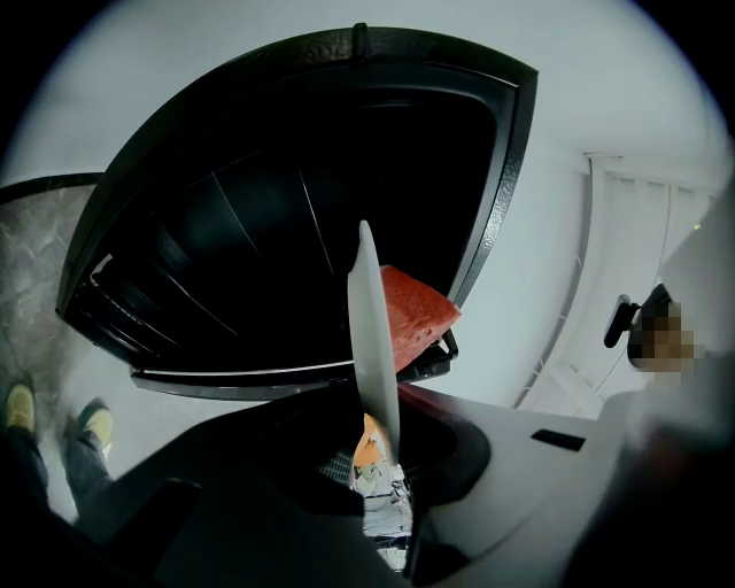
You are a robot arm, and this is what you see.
Question: In terms of depth, which comes first from the camera: the watermelon at x=416, y=316 or the spot at x=389, y=373?
Answer: spot at x=389, y=373

Question: How far into the scene is the spot at x=404, y=286, counting from the camera, in centimetres?
Answer: 11.6

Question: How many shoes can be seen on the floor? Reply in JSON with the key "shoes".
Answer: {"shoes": 2}

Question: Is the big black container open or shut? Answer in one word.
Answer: Open

Question: Less than 4 cm from the camera: is that where the spot at x=394, y=394 is? Return a boolean.
Answer: false

Question: Does the spot at x=391, y=385 appear closer to the camera than the spot at x=411, y=295 in this picture? Return a boolean.
Answer: true

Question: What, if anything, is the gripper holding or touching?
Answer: It seems to be holding a piece of red fruit that looks like watermelon.

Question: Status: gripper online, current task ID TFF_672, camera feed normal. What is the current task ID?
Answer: TFF_672

